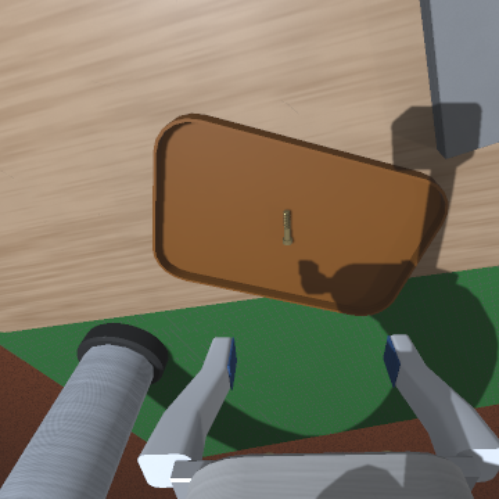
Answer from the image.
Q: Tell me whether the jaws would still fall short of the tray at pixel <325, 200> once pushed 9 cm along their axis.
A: yes
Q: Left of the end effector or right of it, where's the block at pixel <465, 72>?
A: right
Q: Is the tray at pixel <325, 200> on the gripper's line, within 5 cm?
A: yes
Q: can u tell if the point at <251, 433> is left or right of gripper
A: left
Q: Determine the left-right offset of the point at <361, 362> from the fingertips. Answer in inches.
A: 2.9 right
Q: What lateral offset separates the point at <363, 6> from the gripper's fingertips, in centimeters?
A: 3.2 right
